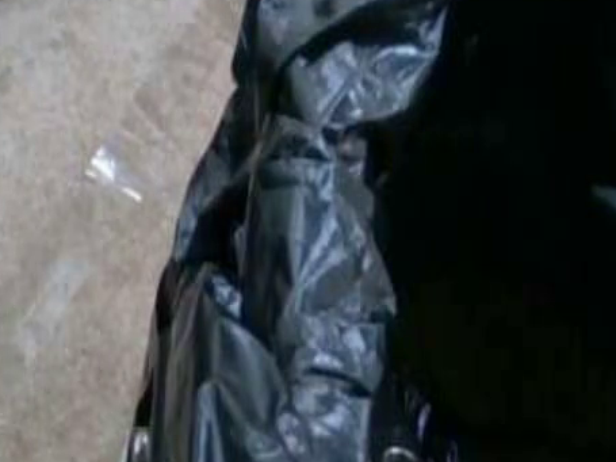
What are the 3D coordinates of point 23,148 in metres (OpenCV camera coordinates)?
(-0.238, -0.054, 0.534)

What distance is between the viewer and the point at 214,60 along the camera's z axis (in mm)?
699

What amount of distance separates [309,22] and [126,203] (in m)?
0.461

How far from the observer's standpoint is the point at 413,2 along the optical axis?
0.127 metres

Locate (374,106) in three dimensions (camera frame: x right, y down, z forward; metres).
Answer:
(0.011, -0.016, 0.117)

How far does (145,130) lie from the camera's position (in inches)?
23.97

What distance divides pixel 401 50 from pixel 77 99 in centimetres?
52.0

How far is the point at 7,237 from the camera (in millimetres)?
488

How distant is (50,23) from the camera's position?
0.616m

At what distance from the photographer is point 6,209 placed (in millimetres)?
499

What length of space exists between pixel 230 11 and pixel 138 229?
0.278m

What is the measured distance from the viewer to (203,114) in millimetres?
656

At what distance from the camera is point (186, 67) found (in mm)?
675

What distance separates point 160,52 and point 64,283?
0.243 meters

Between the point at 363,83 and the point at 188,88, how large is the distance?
56.5 centimetres

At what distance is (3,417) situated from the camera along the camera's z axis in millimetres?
423

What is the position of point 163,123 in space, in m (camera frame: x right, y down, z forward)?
(-0.138, -0.076, 0.624)

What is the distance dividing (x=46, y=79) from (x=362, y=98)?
0.532m
